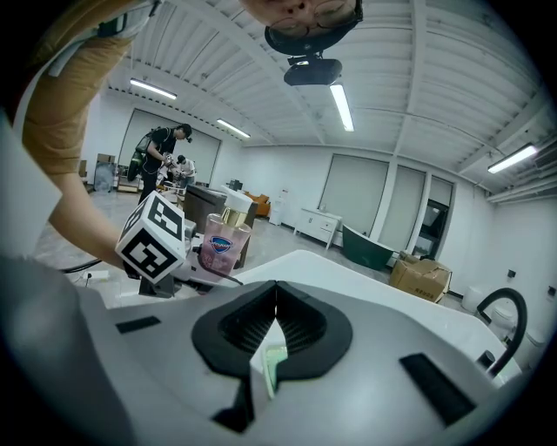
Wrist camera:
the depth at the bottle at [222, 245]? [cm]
17.6
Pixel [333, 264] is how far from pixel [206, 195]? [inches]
42.0
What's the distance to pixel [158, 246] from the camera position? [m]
0.104
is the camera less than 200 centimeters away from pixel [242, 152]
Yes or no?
no
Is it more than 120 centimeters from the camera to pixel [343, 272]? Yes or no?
no
